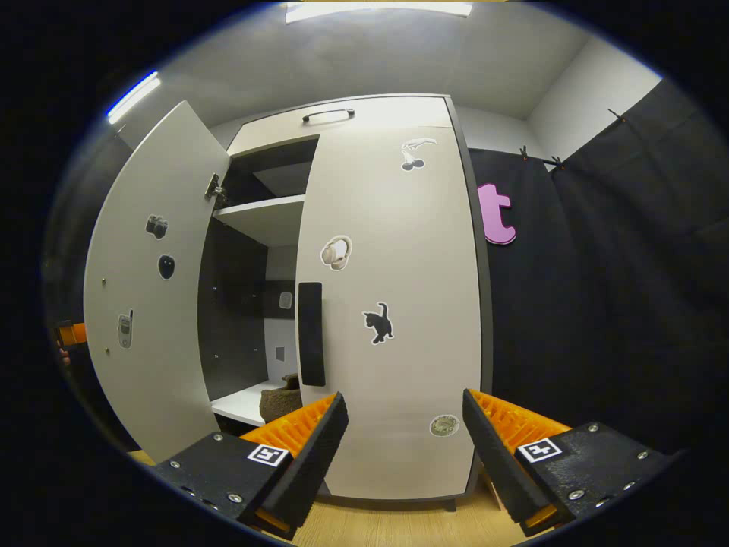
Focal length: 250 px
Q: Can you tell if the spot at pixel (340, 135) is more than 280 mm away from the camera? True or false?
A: True.
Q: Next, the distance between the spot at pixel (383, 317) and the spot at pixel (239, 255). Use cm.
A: 43.8 cm.
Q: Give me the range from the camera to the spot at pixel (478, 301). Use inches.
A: 11.3 in.
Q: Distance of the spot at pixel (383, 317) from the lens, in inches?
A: 11.9 in.
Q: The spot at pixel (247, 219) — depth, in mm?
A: 473 mm.
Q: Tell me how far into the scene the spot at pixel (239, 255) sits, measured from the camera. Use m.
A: 0.552 m.
